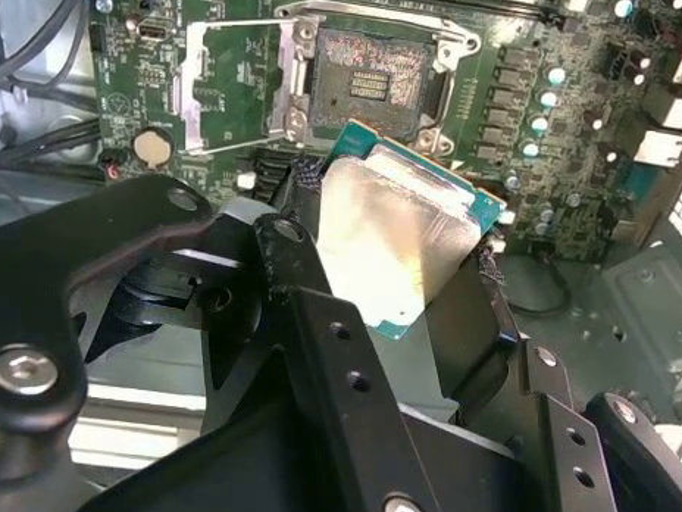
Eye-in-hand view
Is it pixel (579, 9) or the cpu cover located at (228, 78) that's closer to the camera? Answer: pixel (579, 9)
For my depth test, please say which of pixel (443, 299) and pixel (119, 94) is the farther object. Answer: pixel (119, 94)
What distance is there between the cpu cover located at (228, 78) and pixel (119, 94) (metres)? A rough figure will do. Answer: about 0.06m
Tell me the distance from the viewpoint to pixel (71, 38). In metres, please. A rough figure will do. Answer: about 0.31m
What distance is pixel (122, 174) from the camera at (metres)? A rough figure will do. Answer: about 0.34m
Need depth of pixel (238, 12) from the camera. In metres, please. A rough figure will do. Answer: about 0.29m
